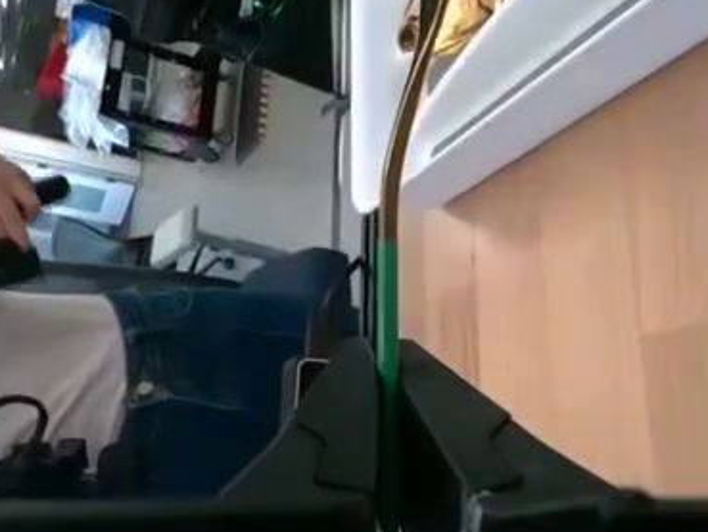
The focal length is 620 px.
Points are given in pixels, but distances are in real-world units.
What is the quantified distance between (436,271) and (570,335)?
0.364 ft

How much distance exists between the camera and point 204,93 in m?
4.172

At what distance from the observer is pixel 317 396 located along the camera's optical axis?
0.080m

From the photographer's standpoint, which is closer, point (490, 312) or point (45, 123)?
point (490, 312)

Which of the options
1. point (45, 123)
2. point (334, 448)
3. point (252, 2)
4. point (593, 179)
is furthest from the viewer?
point (45, 123)

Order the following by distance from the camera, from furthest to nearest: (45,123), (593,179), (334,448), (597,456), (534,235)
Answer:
(45,123)
(534,235)
(593,179)
(597,456)
(334,448)

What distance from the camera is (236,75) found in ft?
13.551

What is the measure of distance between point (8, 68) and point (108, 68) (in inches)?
23.41

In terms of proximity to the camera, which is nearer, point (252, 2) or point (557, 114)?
point (557, 114)

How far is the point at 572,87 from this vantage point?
0.268m

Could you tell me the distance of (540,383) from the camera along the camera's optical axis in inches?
11.35

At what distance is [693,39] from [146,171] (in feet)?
13.887

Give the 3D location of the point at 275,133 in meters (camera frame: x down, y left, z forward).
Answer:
(-0.705, 0.422, 3.324)

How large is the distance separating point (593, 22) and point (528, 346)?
0.145m

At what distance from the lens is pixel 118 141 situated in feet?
13.124

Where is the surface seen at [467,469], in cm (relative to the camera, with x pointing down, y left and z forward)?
(2.0, -1.1, 6.3)

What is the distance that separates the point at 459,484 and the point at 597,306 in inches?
8.83

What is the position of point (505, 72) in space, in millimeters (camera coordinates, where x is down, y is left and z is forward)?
(-94, -74, 308)

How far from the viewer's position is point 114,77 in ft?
13.085

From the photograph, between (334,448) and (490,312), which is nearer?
(334,448)

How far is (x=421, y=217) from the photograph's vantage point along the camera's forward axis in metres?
0.399

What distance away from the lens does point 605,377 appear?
10.17 inches

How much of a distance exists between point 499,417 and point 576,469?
0.012m
